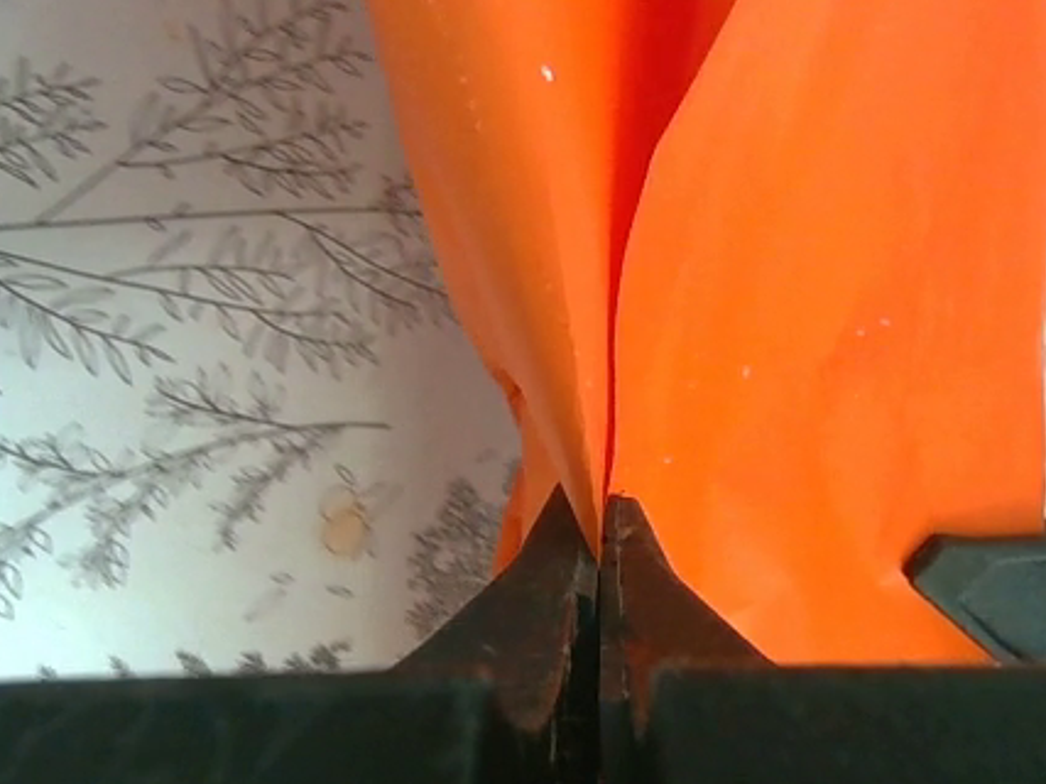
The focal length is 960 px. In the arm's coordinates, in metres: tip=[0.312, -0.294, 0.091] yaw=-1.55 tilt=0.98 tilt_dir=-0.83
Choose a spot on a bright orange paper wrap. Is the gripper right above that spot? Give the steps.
Bright orange paper wrap: pixel (799, 263)
Spot straight below the gripper: (323, 406)
Error right in the image ≈ 0.076 m
Error up in the image ≈ 0.027 m
Image right, in the arm's axes = (cos(yaw), sin(yaw)) = (cos(-1.55), sin(-1.55)) = (0.021, -1.000)
Image up, in the arm's axes = (-sin(yaw), cos(yaw)) = (1.000, 0.021)
Move = error right · image right + error up · image up = 0.076 · (0.021, -1.000) + 0.027 · (1.000, 0.021) = (0.029, -0.075) m
Goal = tip + move = (0.312, -0.294) + (0.029, -0.075) = (0.341, -0.369) m
Distance to move = √(0.029² + (-0.075)²) = 0.080 m
Lined up (within 0.02 m)? 0.080 ≥ 0.02, so no
